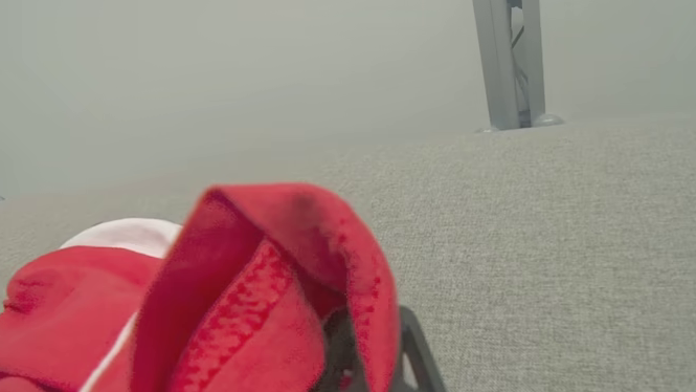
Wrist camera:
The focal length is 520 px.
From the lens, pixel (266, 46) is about 70.6 centimetres away.
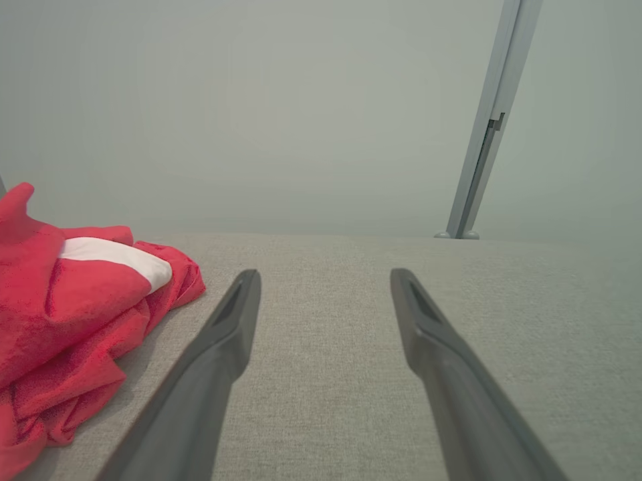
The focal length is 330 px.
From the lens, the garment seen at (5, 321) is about 15.8 centimetres away.
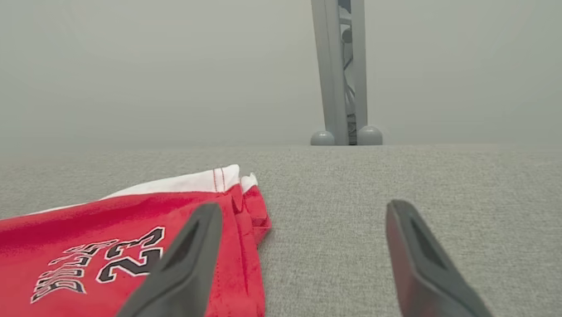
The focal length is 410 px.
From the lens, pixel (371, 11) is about 55.8 centimetres away.
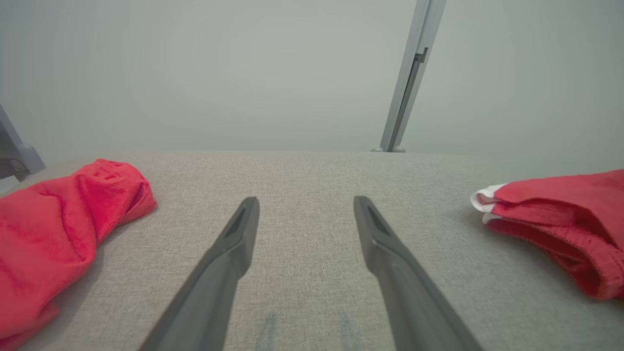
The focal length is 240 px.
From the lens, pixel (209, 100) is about 58.0 centimetres away.
